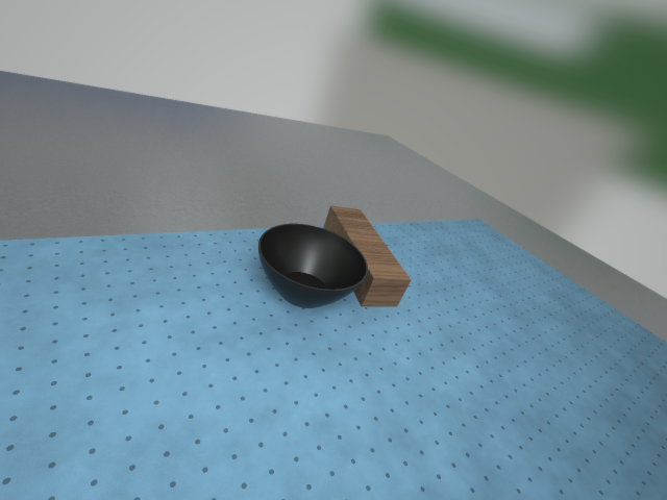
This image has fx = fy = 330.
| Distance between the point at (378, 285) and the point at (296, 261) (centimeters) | 14 cm |
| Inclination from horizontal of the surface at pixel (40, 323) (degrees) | 0° |
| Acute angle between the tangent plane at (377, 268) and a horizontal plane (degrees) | 0° |
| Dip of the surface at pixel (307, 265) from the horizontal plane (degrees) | 51° |
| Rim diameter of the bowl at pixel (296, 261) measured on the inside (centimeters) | 15 cm |
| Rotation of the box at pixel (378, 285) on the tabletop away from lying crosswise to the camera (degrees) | 72° |
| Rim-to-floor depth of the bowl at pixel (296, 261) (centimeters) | 7 cm |
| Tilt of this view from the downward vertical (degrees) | 59° |
